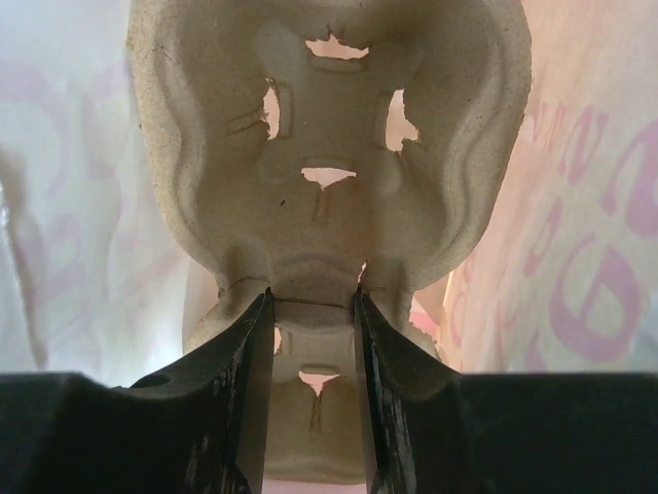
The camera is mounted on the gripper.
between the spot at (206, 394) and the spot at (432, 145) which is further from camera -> the spot at (432, 145)
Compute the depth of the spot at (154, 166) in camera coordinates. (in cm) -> ~12.4 cm
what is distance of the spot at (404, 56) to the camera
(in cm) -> ~12.7 cm
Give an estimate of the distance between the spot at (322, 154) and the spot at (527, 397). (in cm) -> ~12.8 cm
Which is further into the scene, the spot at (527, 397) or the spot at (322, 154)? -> the spot at (322, 154)
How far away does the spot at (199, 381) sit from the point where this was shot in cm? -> ~7.2 cm
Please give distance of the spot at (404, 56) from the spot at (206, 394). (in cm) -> ~11.3 cm
